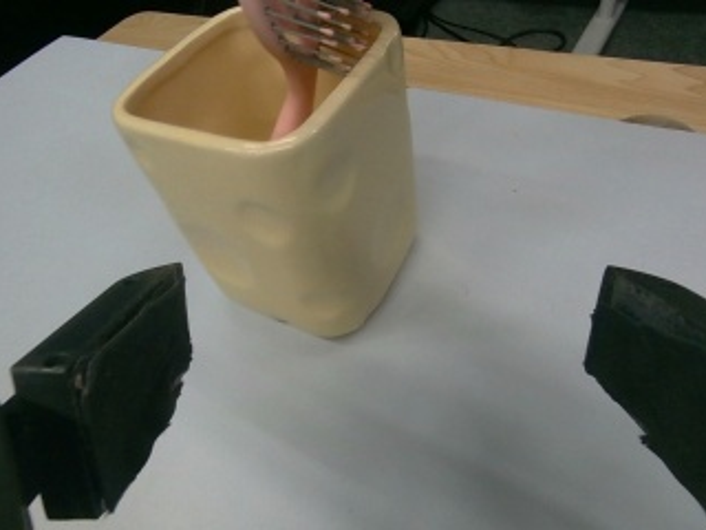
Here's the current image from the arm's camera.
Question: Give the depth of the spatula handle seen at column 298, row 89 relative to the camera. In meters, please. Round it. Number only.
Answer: 0.16

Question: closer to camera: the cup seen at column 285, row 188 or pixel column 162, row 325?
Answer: pixel column 162, row 325

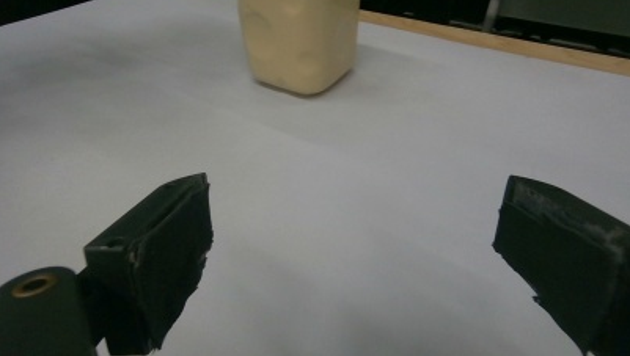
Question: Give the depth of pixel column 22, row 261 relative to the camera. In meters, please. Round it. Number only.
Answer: 0.19

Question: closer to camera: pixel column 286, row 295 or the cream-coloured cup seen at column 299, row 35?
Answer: pixel column 286, row 295

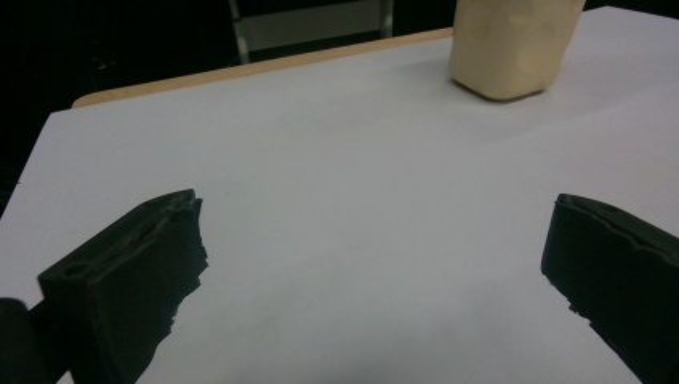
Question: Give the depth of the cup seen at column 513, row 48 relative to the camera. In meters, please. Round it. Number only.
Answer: 0.29

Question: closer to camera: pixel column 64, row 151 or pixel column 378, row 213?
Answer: pixel column 378, row 213

